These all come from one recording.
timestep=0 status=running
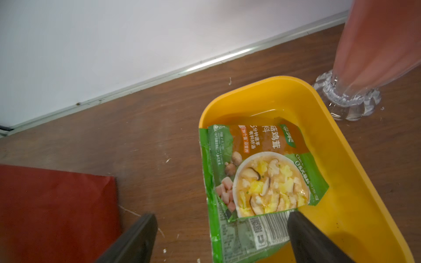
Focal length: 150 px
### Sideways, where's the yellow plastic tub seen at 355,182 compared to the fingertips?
150 mm to the right

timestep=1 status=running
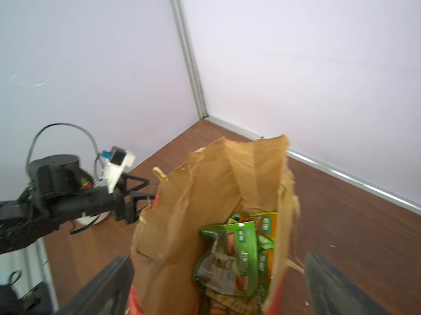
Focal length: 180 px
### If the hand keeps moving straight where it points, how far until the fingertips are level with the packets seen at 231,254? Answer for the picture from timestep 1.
about 196 mm

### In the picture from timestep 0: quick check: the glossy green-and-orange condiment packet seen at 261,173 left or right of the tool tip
right

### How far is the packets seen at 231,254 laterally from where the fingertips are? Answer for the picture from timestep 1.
46 mm to the right

